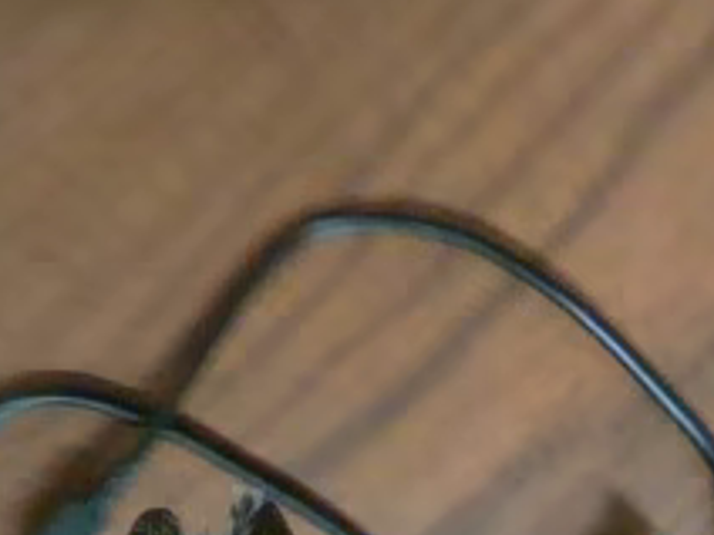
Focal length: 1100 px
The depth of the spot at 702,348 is 10.3 inches.
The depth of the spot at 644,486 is 10.1 inches.
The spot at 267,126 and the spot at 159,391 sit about 2.6 inches from each other.
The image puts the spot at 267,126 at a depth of 9.8 inches.
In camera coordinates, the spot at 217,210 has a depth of 9.7 inches.
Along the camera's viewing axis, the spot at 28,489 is 9.3 inches out.
